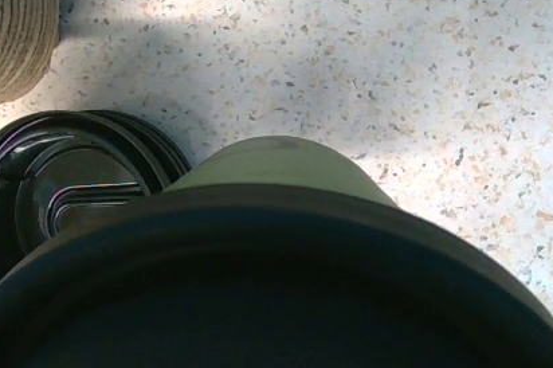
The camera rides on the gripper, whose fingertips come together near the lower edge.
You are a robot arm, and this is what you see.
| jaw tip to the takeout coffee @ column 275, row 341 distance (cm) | 4.1 |
